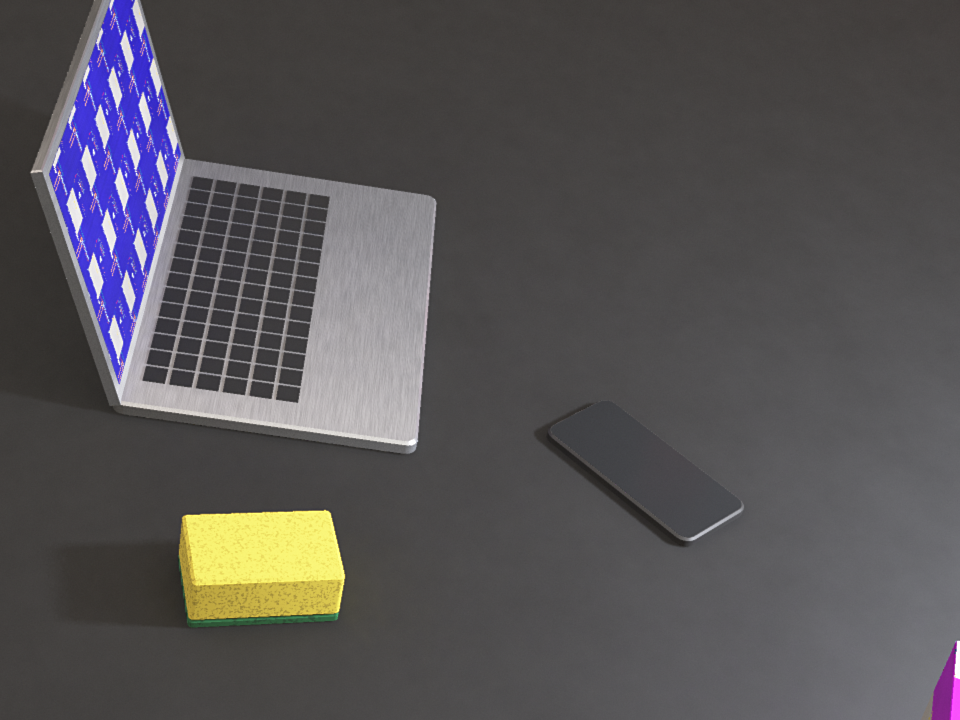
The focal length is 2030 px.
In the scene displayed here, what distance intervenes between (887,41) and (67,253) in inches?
40.13

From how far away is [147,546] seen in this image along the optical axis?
1324mm

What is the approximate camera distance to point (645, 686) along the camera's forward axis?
1299 mm

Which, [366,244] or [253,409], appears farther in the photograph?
[366,244]

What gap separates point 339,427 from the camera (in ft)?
4.689

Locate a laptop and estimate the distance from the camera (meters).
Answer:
(228,266), 1.553 meters

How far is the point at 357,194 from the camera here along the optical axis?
165.9 centimetres

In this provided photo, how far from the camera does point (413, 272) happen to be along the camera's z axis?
158.8 cm

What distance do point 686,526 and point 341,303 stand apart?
322mm

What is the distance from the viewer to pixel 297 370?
1469mm

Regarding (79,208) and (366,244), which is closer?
(79,208)

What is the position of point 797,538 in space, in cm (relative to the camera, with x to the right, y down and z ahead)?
(22.5, 12.6, 143.5)

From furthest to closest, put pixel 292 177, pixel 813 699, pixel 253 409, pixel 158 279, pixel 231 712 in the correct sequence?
pixel 292 177, pixel 158 279, pixel 253 409, pixel 813 699, pixel 231 712

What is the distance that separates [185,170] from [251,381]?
0.879 feet

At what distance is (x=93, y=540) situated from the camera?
1321mm

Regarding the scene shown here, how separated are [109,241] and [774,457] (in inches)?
20.04

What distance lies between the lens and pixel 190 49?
5.961 feet

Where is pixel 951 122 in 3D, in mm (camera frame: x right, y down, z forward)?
(451, -227, 1939)
